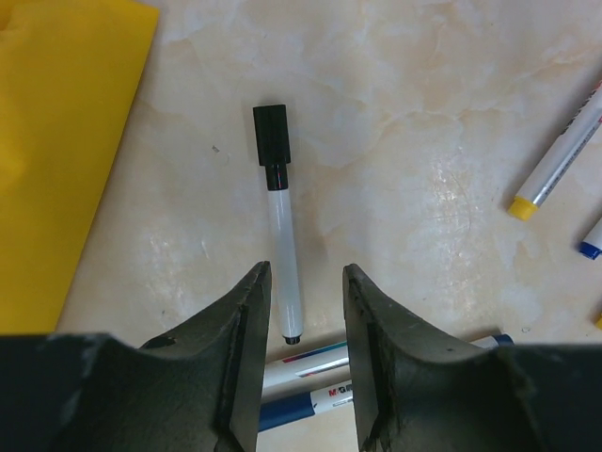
**Where along the depth axis is the spot at [518, 48], counting from the camera?**
0.152 metres.

**Pick the nearer of the spot at [272, 62] and the spot at [13, 242].**
The spot at [13, 242].

**The spot at [37, 118] is it farther from camera than the spot at [304, 40]?**
No.

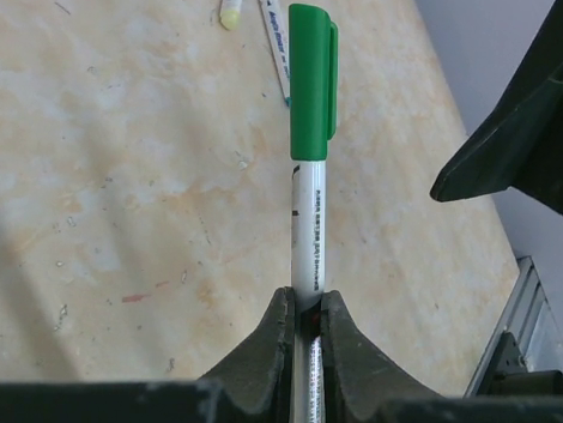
**Where along the depth axis is the spot at [115, 300], counting from the camera?**
0.206 metres.

**Pick the nearer of the spot at [545, 94] and the spot at [110, 96].**
The spot at [545, 94].

**The spot at [381, 210] is it farther from camera than the spot at [128, 301]?**
Yes.

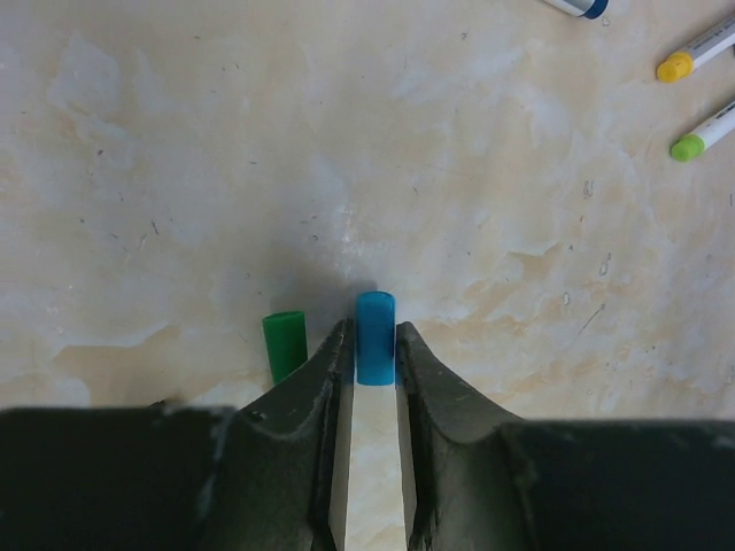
**Where along the depth axis is the spot at [411, 158], counting from the camera?**
0.147 metres.

**Pick the nearer of the spot at [601, 456] and the spot at [109, 304].**
The spot at [601, 456].

**The spot at [666, 144] is it farther from camera than the spot at [224, 153]?**
Yes.

